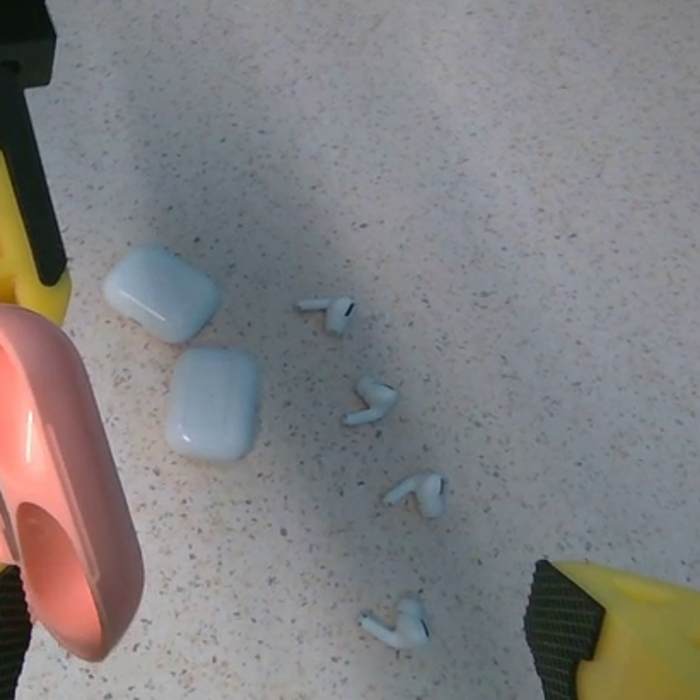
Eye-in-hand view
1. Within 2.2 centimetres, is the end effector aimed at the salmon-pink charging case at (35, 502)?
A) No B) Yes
A)
